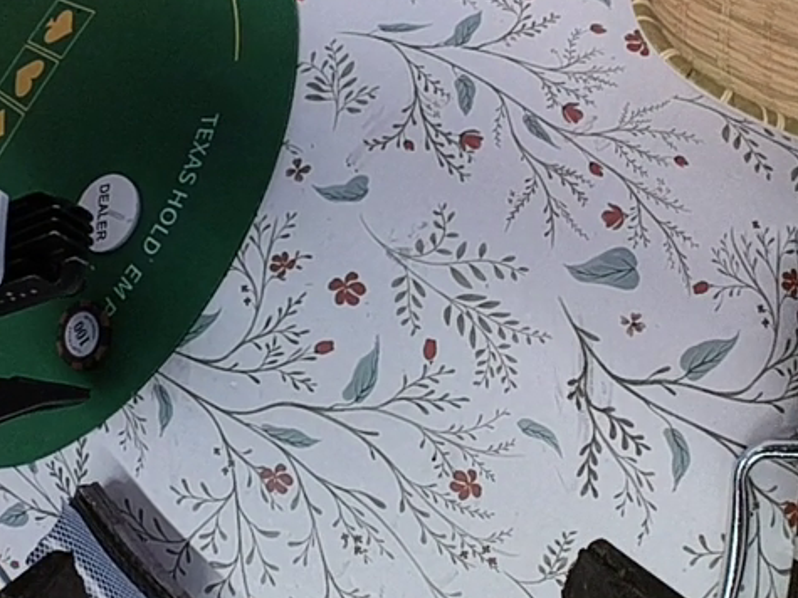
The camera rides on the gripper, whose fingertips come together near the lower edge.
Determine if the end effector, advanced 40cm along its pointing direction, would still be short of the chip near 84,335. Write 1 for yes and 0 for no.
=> 0
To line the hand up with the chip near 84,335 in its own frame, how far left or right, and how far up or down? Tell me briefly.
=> Go 13.3cm left and 6.3cm down.
